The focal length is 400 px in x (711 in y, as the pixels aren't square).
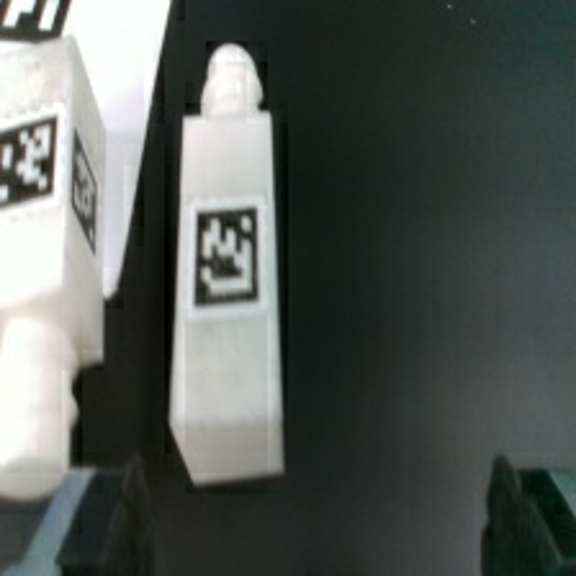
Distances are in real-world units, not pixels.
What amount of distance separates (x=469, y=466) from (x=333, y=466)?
0.046 meters

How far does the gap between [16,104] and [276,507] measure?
0.120 meters

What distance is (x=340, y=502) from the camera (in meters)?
0.133

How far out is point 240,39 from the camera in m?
0.195

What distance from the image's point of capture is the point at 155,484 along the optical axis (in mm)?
135

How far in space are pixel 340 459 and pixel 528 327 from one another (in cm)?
7.6

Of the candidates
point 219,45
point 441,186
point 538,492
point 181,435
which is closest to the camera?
point 538,492

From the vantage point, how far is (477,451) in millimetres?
138

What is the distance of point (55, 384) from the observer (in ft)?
0.404

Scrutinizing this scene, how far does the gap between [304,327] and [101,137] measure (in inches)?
3.85

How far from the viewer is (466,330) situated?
15.1 cm

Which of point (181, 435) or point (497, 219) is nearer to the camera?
point (181, 435)

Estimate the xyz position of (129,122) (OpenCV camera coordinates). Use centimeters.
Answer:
(-7.2, -4.0, 18.0)

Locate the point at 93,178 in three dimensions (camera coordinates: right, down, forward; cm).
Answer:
(-7.7, -2.3, 15.8)

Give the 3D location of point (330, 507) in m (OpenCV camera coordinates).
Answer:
(0.013, 0.041, 0.133)

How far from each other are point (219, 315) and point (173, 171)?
0.068m

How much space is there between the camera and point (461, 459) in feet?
0.450

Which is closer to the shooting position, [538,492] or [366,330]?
[538,492]

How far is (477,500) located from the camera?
5.25 inches

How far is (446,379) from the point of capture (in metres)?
0.145

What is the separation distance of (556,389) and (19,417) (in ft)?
0.570

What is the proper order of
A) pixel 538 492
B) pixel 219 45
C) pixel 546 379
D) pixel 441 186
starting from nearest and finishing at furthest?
pixel 538 492 < pixel 546 379 < pixel 441 186 < pixel 219 45
